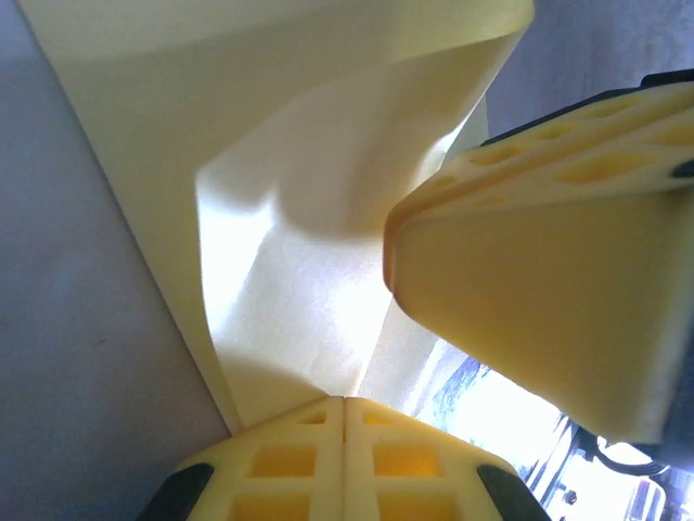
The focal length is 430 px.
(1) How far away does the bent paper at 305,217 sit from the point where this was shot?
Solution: Maybe 7.6 centimeters.
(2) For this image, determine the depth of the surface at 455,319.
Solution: The depth is 6.4 centimeters.
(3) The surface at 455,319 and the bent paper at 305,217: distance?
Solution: roughly 3.1 centimeters
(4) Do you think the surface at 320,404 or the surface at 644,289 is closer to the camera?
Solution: The closer one is the surface at 644,289.
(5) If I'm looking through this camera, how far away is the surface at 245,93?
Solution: Its depth is about 6.4 centimeters.
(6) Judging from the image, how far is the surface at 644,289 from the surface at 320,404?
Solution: Just about 6.1 centimeters.
